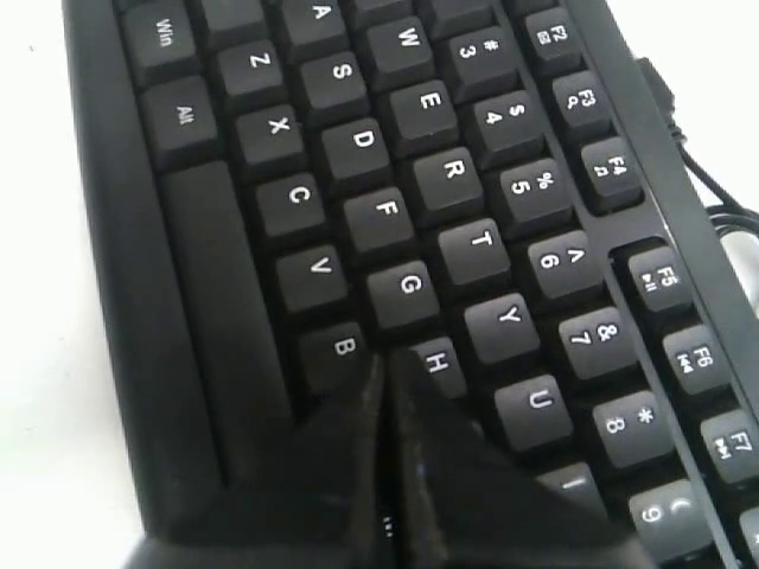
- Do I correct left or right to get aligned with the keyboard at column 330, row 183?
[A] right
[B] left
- B
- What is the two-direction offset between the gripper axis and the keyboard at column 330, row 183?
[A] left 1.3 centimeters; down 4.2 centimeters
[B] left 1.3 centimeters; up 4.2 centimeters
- B
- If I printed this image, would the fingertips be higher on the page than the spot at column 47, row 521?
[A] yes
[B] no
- A
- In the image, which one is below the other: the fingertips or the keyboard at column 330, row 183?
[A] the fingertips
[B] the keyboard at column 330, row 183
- A
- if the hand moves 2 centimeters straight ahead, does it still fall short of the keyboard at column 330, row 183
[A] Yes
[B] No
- A
